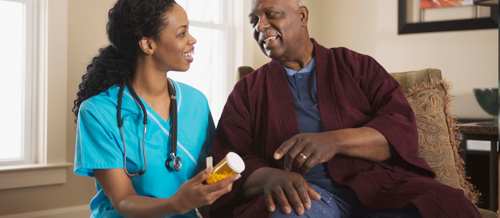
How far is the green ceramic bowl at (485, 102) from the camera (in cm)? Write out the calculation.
Edge pixels: (490, 87), (490, 115)
Actual span ≈ 16.6 cm
Apparent span = 115 - 87 = 28 px
Focal length ≈ 370 px
Distance from the camera = focal length × actual span / apparent span = 370 × 16.6 / 28 = 219.4 cm
